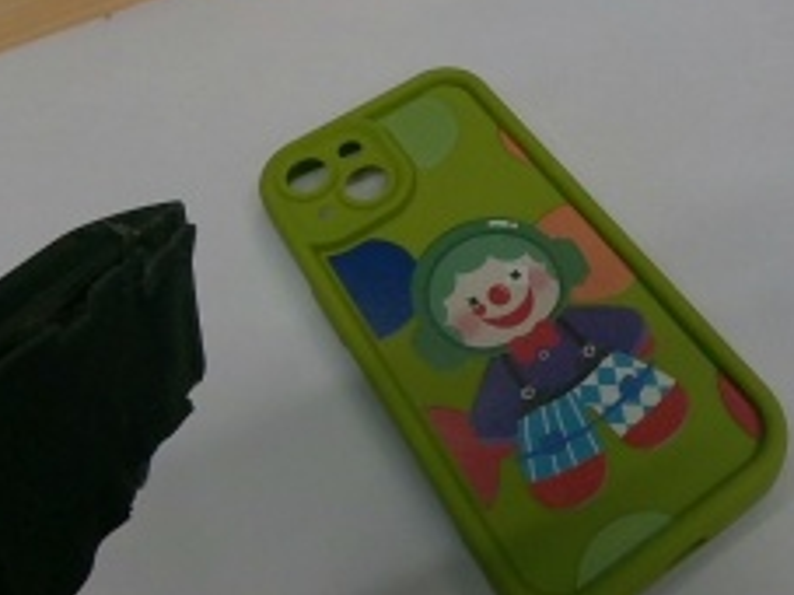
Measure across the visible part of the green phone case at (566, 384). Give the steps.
Real size ≈ 15.0 cm
Endpoints: (388, 95), (677, 562)
Size in pixels = √((677 − 388)² + (562 − 95)²) = 549 px
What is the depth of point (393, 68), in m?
0.258
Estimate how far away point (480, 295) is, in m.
0.196
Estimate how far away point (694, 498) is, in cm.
16.5
